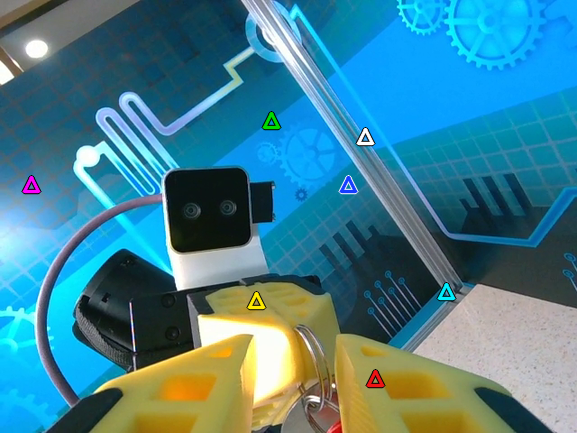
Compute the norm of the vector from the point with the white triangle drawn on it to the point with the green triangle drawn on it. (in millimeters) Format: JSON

{"result_mm": 217}

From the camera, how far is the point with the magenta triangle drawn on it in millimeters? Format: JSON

{"result_mm": 647}

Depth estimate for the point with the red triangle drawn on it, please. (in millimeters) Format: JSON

{"result_mm": 68}

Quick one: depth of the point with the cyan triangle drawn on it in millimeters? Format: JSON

{"result_mm": 903}

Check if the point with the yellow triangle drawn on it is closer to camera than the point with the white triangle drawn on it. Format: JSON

{"result": true}

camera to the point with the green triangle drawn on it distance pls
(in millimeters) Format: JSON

{"result_mm": 777}

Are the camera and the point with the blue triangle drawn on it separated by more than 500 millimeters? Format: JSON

{"result": true}

